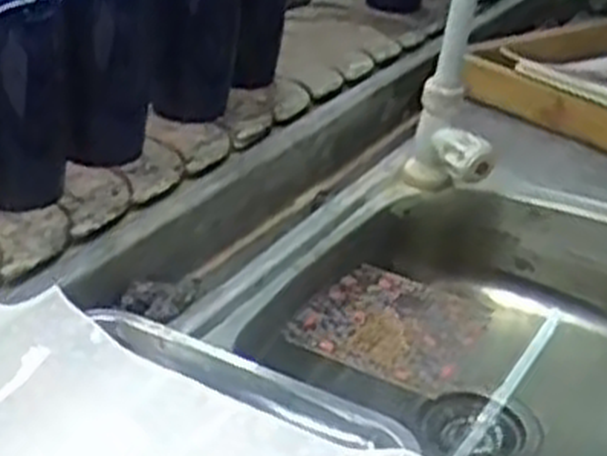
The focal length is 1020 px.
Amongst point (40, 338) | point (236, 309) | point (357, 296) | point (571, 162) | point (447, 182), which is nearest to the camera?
point (40, 338)

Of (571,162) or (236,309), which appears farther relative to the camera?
(571,162)

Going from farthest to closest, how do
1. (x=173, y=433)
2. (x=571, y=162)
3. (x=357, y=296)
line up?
1. (x=571, y=162)
2. (x=357, y=296)
3. (x=173, y=433)

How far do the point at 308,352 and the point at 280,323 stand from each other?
3.5cm

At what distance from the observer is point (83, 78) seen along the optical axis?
2.836 feet

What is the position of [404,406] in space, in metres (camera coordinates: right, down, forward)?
(0.074, 0.130, 0.748)

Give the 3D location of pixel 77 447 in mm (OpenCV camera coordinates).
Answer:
(-128, 124, 564)

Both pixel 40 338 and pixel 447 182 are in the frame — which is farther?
pixel 447 182

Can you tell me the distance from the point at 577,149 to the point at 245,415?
2.001 ft

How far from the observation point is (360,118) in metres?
1.01

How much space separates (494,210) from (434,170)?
0.07m

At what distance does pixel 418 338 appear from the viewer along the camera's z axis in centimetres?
79.9

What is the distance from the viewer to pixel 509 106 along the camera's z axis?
117.0cm

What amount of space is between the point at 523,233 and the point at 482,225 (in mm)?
38

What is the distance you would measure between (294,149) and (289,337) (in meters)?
0.21

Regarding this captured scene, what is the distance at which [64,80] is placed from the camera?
82.5 cm

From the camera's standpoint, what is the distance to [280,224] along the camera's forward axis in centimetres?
93.5

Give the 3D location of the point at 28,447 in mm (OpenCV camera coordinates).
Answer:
(-155, 123, 559)

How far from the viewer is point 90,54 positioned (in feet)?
2.85

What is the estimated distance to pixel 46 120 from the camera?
31.36 inches

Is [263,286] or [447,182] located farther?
[447,182]

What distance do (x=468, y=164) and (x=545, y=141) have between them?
0.707ft

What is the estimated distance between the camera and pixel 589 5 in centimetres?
192.2
